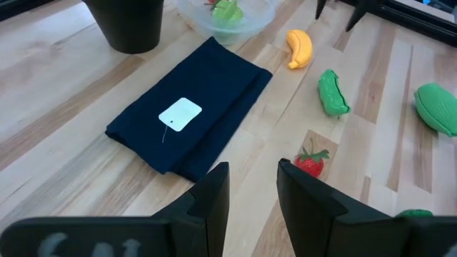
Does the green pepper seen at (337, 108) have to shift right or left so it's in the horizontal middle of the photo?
left
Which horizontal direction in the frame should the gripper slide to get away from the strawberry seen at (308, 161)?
left
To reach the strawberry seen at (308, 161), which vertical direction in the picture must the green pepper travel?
down
